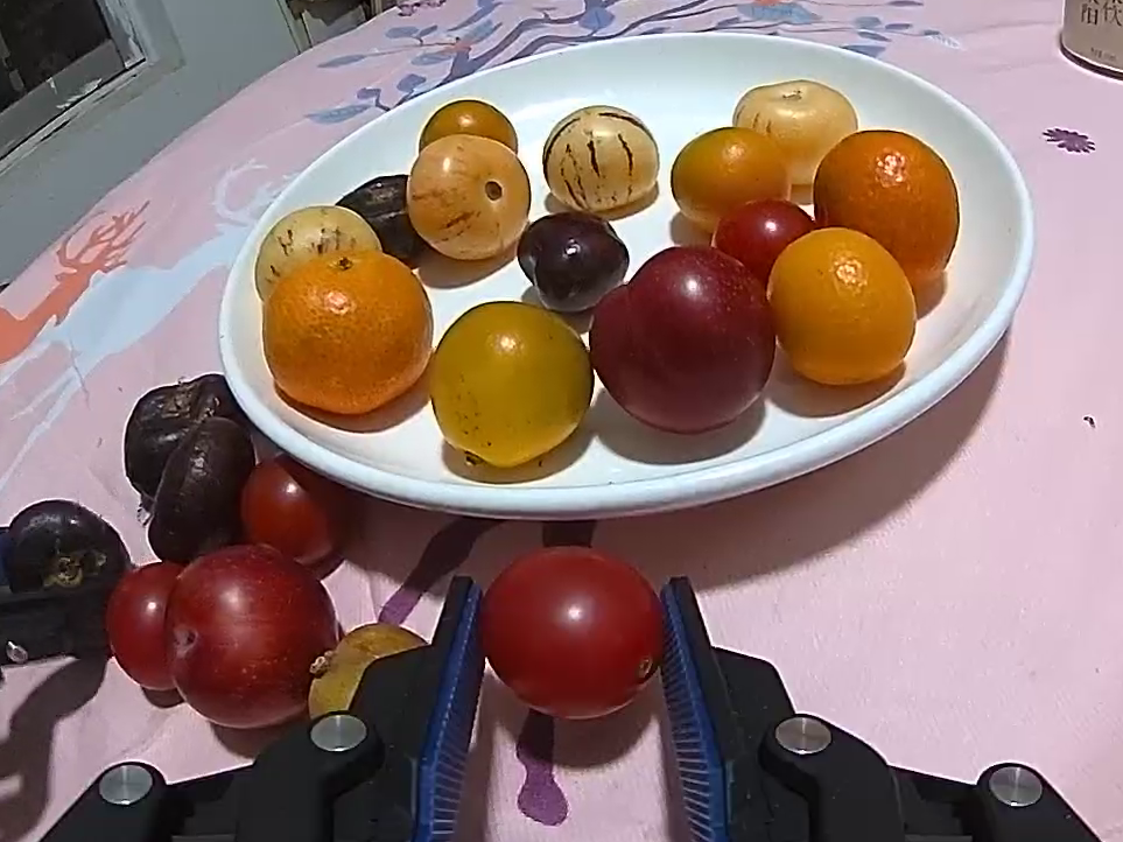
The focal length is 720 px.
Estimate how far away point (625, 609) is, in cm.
11.1
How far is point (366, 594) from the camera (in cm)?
16.5
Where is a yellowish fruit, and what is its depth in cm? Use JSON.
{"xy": [338, 668], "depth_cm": 12.6}
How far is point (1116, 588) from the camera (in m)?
0.120
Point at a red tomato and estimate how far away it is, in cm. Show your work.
Pixel: (571, 631)
Edge pixels: (509, 565), (636, 692)
Size in pixels = √((636 − 509)² + (692 − 565)²) = 180 px
Actual size ≈ 2.9 cm
Depth = focal length × actual size ÷ size in pixels = 720 × 2.9 ÷ 180 = 11.6 cm
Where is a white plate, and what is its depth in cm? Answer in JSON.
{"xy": [682, 83], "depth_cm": 28.8}
